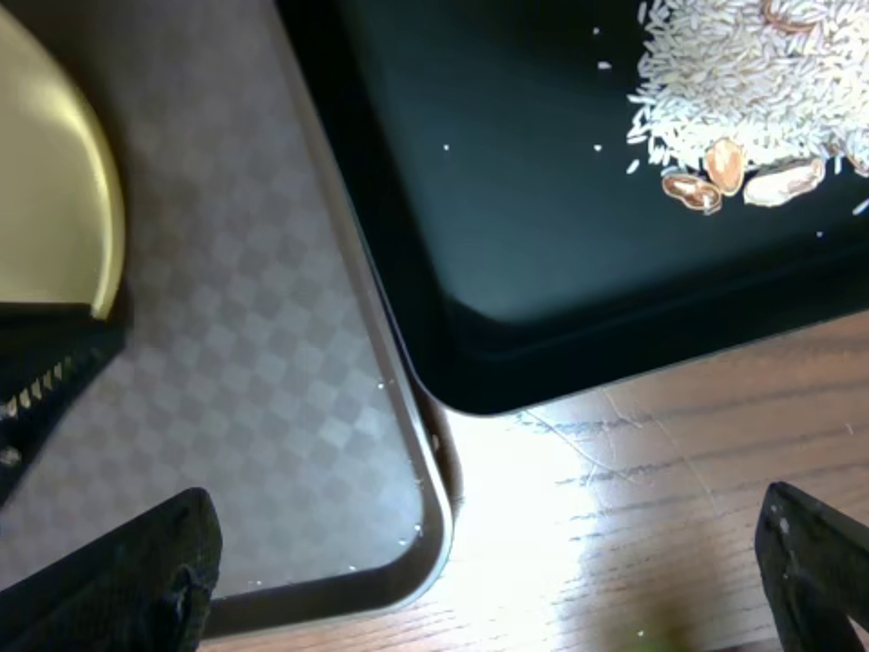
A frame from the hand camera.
* **the round yellow plate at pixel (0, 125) ahead of fingertips along the approach axis (centimetres):** 18
* **camera depth of the black tray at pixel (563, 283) (centimetres):** 23
* **the black tray lateral displacement from the gripper axis (centimetres):** 3 right
* **offset from gripper axis to the round yellow plate (centimetres):** 20 left, 5 up
